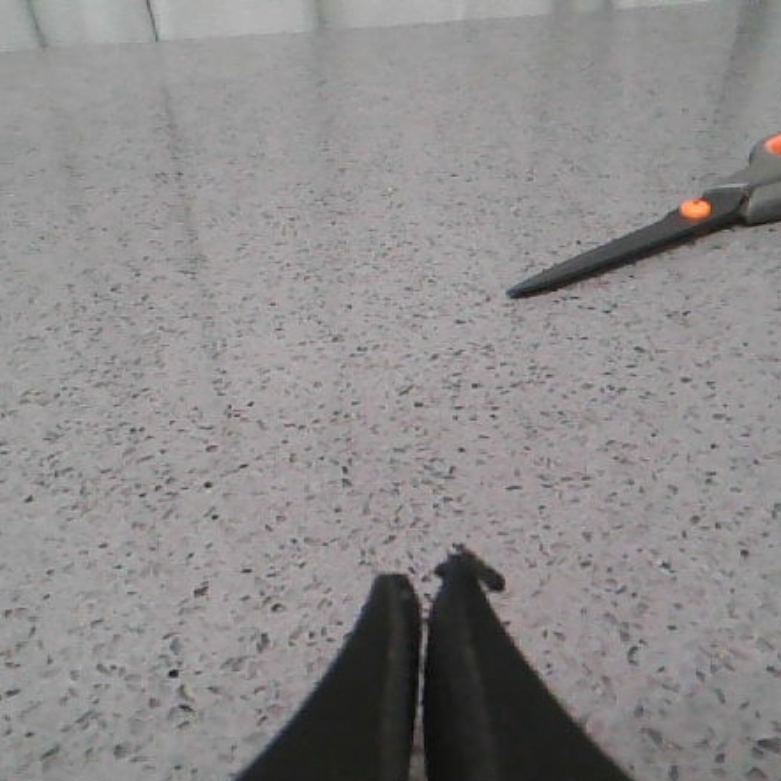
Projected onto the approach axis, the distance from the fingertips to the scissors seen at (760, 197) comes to 211 mm.
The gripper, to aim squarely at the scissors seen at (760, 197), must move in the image up.
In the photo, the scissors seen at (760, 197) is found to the right of the gripper.
